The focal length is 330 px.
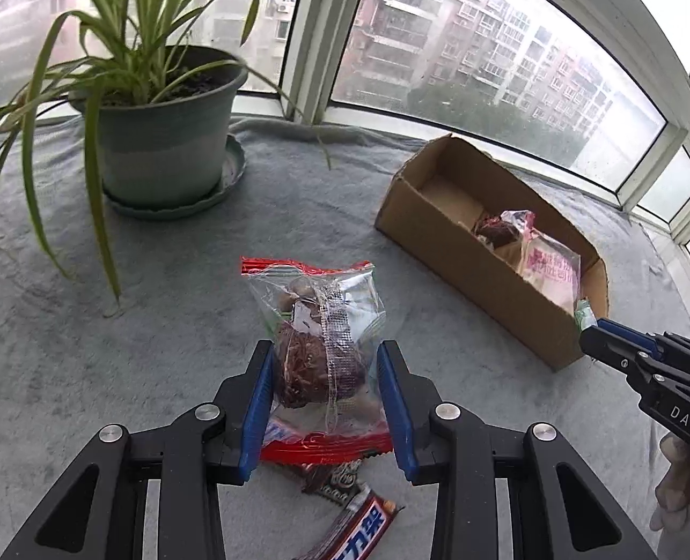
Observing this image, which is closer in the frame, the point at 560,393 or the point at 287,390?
the point at 287,390

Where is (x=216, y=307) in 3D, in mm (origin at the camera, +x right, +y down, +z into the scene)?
(-93, 21, 226)

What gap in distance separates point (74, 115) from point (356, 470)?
501mm

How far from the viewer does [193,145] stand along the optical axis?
216mm

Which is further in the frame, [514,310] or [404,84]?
[404,84]

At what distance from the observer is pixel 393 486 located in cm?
18.7

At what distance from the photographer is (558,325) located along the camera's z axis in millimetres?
248

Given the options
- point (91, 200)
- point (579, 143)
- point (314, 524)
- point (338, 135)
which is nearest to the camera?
point (91, 200)

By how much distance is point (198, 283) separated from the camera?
9.13 inches

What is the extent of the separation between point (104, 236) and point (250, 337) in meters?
0.119

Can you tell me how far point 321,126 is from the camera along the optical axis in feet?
1.245

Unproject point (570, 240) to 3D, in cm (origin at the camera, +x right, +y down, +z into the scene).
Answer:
(29.0, -4.6, 34.9)

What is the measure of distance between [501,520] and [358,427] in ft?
0.633

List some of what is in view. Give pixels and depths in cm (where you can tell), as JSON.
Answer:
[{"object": "saucer", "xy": [227, 177], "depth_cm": 29.9}, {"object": "spider plant", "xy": [136, 32]}, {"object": "green pot", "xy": [168, 134], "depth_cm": 18.9}, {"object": "grey cloth", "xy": [39, 337]}]

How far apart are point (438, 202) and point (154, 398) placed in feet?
1.133

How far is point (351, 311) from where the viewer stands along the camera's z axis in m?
0.114

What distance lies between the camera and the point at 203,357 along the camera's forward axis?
0.203m

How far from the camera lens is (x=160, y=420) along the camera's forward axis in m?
0.169
